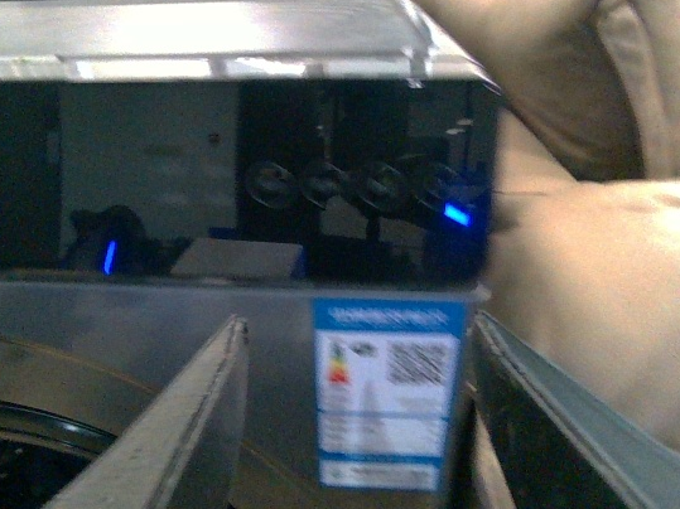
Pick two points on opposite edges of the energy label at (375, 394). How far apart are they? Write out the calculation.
True size ≈ 7.0 cm
Opposite edges: (315, 392), (457, 397)
Size in pixels = √((457 − 315)² + (397 − 392)²) = 142 px
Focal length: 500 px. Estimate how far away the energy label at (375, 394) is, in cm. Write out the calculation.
Depth = focal length × true size / size in pixels = 500 × 7.0 / 142 = 24.6 cm
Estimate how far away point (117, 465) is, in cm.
6.2
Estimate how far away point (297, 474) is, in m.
0.282
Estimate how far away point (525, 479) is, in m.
0.082
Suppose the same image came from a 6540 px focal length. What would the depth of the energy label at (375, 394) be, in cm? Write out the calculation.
Depth = focal length × true size / size in pixels = 6540 × 7.0 / 142 = 322.4 cm
